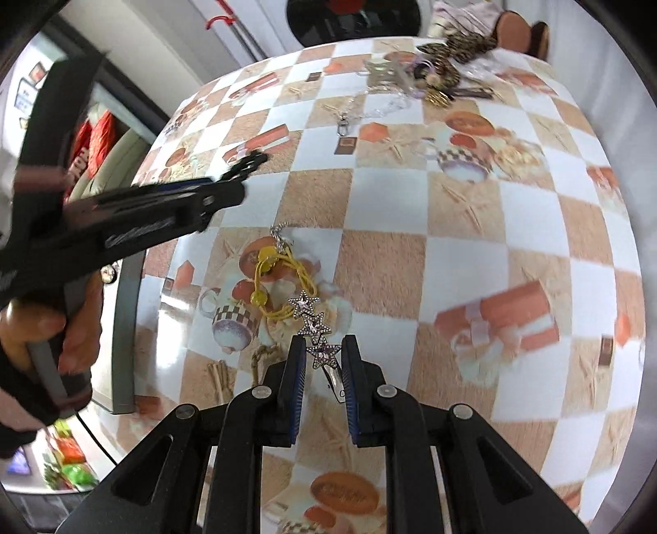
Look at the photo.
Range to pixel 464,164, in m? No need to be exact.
roughly 0.18 meters

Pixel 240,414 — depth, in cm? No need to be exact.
roughly 6 centimeters

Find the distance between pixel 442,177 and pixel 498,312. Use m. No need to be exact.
roughly 0.12 meters

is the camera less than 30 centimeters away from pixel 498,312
yep

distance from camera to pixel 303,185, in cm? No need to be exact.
roughly 23 centimeters

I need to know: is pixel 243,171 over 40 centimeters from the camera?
nope

